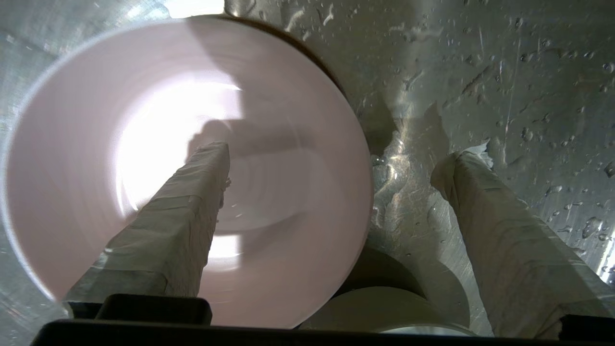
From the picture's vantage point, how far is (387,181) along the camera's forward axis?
0.160 m

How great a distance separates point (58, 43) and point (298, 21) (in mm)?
99

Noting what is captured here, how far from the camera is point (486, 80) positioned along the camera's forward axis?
150 millimetres

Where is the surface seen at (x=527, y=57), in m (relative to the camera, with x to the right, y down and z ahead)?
(0.106, -0.056, 0.150)

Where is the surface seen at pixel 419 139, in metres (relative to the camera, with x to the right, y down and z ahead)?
(0.055, -0.017, 0.155)

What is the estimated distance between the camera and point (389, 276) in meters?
0.174

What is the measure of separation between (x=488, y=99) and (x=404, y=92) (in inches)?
1.71

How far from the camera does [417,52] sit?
145mm

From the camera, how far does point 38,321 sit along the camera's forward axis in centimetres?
15.8

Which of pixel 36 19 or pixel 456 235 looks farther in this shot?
pixel 456 235

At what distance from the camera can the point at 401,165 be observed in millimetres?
158

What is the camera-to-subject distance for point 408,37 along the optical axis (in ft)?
0.469

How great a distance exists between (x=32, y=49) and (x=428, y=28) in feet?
0.558

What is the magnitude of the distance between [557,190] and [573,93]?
51mm

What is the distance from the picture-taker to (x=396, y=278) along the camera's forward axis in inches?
6.87

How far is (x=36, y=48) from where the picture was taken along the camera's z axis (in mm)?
125

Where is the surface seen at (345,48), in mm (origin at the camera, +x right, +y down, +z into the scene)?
(16, -57, 141)

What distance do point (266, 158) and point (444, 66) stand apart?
0.096m

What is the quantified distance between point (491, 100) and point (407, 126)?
0.044 meters
